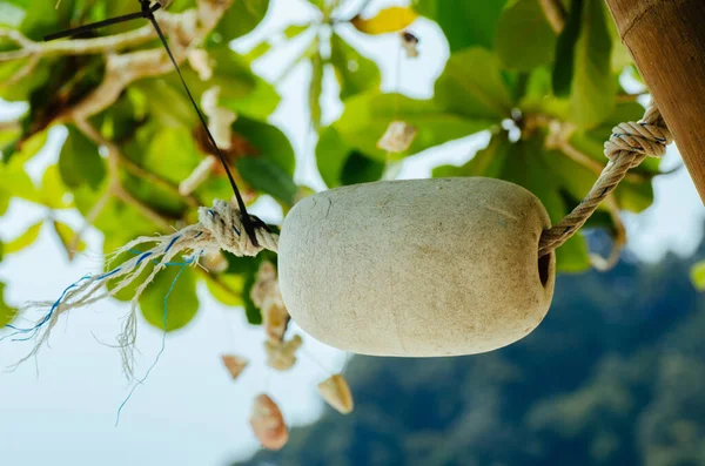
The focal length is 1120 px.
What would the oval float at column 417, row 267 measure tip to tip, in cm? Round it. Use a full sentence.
The maximum extent of the oval float at column 417, row 267 is roughly 15 cm.
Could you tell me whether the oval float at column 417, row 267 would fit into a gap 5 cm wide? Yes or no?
no
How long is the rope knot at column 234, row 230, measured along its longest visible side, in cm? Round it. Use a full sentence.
The span of the rope knot at column 234, row 230 along its longest direction is 5 cm.
